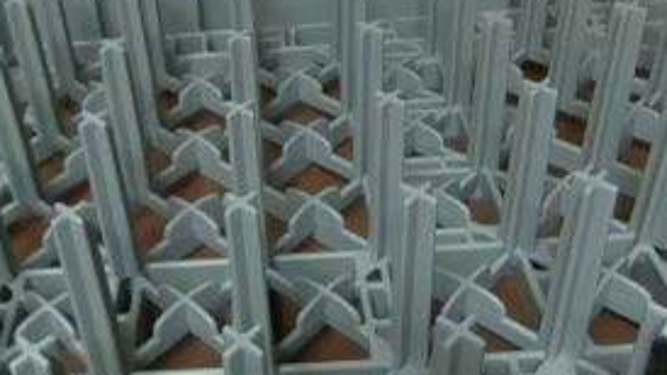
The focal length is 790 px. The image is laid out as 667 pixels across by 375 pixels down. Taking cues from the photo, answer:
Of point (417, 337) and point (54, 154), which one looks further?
point (54, 154)

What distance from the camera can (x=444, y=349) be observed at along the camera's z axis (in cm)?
20.4

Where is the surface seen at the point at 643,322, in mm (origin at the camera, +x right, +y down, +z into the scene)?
(110, 48, 304)

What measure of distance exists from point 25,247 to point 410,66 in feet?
0.740

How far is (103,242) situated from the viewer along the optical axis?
0.337 meters

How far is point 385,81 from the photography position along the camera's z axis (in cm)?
42.2

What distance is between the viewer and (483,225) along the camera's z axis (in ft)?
1.149

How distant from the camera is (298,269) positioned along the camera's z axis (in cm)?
32.5

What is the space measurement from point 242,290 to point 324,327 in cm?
6.3

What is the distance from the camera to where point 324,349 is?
11.81 inches

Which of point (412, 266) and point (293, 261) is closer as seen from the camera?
point (412, 266)

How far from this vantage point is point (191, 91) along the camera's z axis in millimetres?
421

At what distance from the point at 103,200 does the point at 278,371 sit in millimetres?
90

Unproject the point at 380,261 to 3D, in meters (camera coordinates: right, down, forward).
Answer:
(0.018, 0.029, 0.325)

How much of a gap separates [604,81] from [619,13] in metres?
0.033

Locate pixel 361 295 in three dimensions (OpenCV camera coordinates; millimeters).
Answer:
(10, 41, 311)

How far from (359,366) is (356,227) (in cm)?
7.7

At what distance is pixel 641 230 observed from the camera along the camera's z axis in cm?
33.2

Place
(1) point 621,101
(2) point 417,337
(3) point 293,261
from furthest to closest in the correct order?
(1) point 621,101 > (3) point 293,261 > (2) point 417,337

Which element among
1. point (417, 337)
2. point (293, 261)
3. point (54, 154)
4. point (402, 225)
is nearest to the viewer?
point (402, 225)

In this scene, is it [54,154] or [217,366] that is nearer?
[217,366]

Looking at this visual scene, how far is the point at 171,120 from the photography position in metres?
0.409

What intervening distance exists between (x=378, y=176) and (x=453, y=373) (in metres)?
0.110
